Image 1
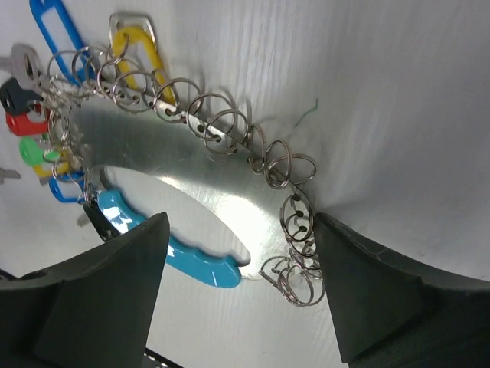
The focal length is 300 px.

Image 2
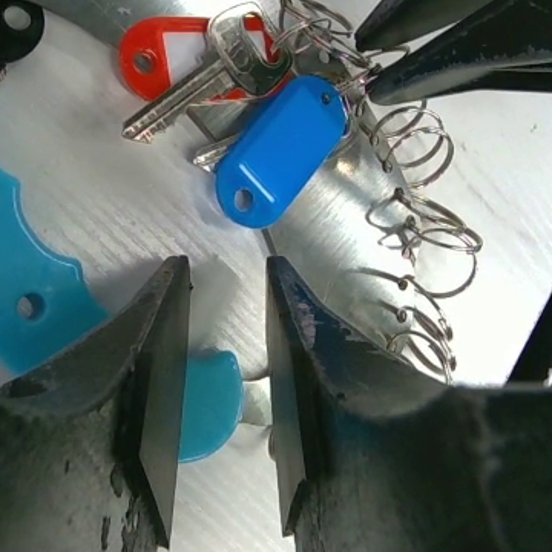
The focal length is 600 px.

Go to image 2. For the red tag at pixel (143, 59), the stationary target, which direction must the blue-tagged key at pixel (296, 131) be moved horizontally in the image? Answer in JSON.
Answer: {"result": "left"}
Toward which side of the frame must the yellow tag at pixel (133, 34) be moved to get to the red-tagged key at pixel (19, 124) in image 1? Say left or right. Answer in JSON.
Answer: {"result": "left"}
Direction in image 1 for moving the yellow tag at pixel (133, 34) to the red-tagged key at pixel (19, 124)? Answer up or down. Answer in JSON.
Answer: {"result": "down"}
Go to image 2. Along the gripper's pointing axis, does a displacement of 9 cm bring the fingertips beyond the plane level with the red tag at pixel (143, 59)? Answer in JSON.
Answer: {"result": true}
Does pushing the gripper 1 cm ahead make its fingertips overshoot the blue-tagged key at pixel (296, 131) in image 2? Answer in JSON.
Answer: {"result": false}
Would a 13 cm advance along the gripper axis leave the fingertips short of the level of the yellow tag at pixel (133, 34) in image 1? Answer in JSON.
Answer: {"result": false}
